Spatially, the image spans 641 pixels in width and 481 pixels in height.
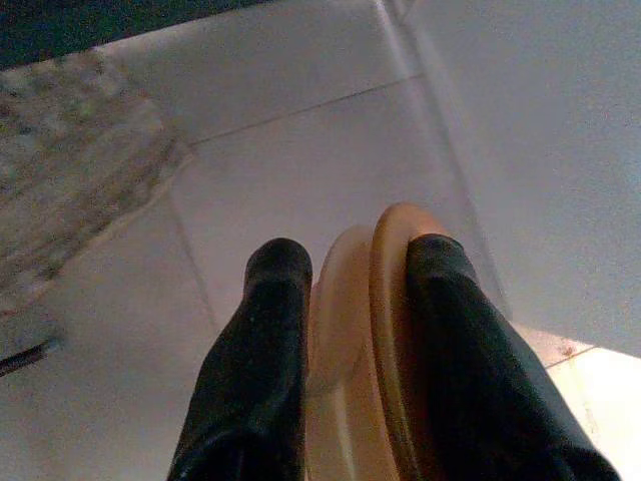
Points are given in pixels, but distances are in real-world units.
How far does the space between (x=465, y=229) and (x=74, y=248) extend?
706mm

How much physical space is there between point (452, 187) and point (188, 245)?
0.500 meters

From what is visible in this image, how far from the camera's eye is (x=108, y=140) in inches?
27.95

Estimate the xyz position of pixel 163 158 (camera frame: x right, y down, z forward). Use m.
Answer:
(-0.282, -0.142, 0.719)

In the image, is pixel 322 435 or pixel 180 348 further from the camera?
pixel 180 348

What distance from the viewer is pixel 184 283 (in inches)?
28.43

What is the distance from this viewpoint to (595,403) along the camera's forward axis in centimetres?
82.3

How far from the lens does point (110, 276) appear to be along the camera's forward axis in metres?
0.708

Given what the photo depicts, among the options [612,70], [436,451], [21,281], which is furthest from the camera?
[21,281]

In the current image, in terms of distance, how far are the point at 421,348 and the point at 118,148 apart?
764 millimetres

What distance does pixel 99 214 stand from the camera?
70.6 cm

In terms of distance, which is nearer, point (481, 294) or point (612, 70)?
point (481, 294)

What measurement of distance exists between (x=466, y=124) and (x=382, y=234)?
73.3 centimetres

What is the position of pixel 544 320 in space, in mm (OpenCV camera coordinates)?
(394, 144, 728)

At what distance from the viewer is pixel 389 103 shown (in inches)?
30.38

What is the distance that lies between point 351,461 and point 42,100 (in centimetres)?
84.8

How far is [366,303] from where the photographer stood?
0.085 meters

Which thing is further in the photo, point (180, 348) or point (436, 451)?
point (180, 348)

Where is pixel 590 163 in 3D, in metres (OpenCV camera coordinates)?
(0.328, -0.093, 0.500)

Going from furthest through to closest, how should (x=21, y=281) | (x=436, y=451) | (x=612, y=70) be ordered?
(x=21, y=281) → (x=612, y=70) → (x=436, y=451)

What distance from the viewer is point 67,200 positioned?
70.0 centimetres

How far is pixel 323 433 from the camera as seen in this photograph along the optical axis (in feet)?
0.225

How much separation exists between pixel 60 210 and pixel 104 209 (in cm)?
7.2
